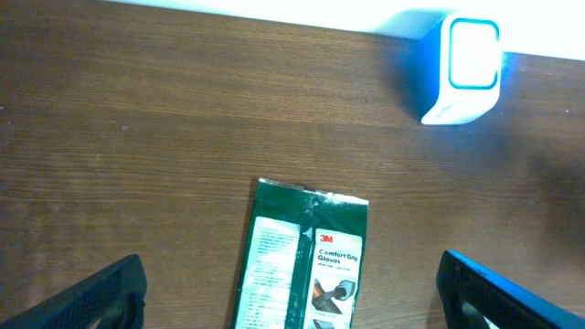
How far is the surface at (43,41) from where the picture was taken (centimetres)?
Approximately 34.6 centimeters.
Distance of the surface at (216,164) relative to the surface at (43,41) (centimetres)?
Approximately 25.0 centimeters.
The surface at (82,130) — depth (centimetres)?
Approximately 32.9 centimeters.
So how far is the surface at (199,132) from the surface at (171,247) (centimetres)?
Approximately 13.4 centimeters.
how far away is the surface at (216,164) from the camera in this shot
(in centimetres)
Approximately 34.9 centimeters.
